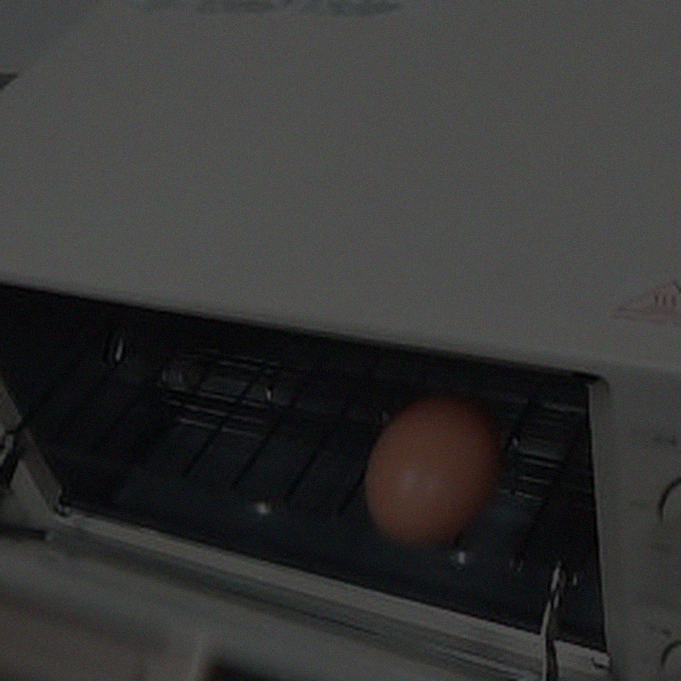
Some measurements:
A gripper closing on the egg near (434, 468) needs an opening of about 46 millimetres.
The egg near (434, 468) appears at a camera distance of 390 millimetres.
